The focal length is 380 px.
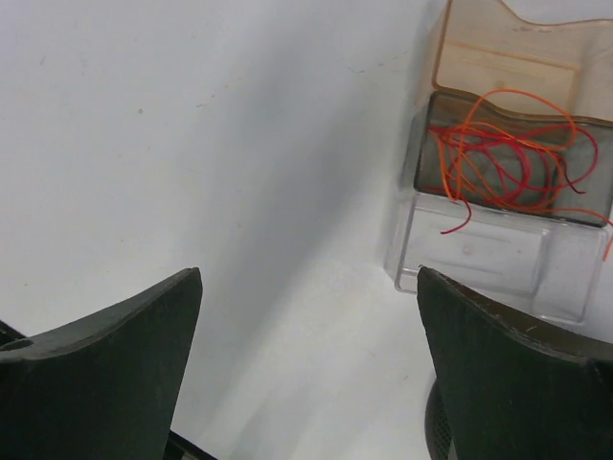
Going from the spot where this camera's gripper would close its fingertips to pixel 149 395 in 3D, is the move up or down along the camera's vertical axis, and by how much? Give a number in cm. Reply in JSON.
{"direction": "down", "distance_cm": 2.8}

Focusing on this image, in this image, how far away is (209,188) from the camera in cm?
36.1

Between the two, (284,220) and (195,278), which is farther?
(284,220)

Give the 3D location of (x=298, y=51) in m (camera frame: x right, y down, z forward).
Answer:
(-0.012, -0.172, 0.354)

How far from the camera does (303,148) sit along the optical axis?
359 millimetres

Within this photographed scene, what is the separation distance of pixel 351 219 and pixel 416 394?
185 mm

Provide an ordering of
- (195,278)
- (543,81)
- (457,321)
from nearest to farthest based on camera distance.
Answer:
1. (457,321)
2. (195,278)
3. (543,81)

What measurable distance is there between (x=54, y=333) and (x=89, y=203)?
1.059 feet

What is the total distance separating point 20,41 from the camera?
1.163 feet

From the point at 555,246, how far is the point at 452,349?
30.5 cm

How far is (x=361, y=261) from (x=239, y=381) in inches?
6.69

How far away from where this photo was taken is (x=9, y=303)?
0.368 meters

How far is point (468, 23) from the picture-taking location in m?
0.352

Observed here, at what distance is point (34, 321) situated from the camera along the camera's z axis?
369 millimetres

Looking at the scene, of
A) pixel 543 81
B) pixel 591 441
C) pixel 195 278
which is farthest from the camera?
pixel 543 81

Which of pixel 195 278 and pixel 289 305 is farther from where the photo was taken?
pixel 289 305

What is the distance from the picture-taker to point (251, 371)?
0.370m

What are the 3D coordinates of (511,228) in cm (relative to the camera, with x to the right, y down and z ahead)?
(19.4, -0.4, 35.9)

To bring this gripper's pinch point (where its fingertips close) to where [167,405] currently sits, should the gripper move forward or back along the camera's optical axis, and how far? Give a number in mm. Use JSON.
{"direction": "back", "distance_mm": 35}

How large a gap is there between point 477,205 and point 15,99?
1.489ft

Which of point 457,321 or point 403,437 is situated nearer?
point 457,321

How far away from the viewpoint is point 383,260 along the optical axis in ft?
1.193

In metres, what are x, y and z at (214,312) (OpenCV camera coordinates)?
(-0.095, 0.079, 0.367)

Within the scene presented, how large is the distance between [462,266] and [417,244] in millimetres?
49

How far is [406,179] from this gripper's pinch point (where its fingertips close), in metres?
0.212

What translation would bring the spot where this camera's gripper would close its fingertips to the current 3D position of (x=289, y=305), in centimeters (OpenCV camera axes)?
(-1.9, 5.4, 21.7)

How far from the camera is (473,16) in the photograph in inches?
13.85
